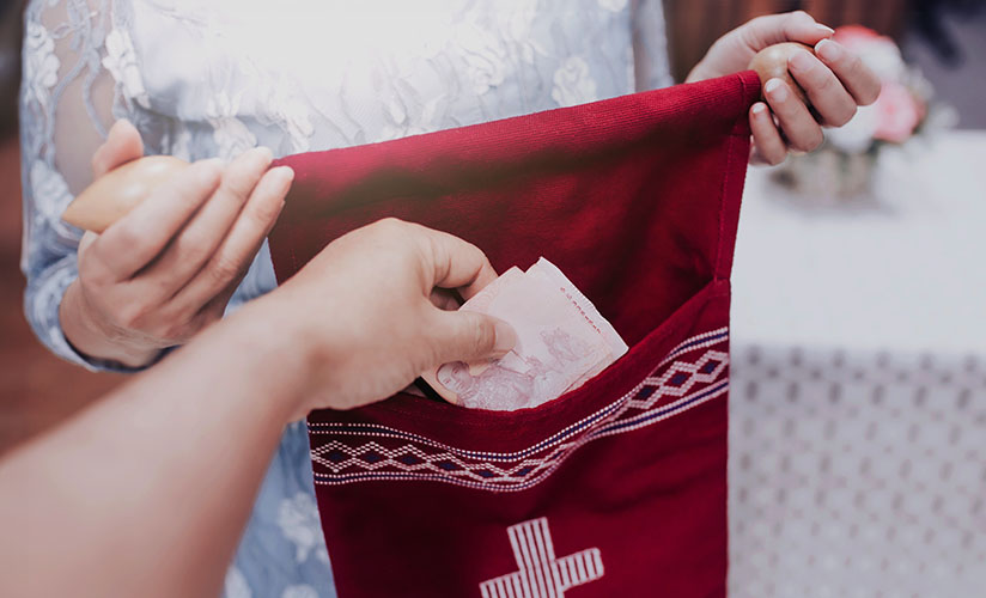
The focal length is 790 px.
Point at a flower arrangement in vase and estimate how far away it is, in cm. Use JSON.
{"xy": [866, 124], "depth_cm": 69.6}
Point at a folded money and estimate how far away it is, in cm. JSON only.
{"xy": [539, 346], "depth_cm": 34.6}
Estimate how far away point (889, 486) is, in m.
0.611
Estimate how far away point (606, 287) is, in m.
0.370
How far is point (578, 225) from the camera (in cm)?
35.1
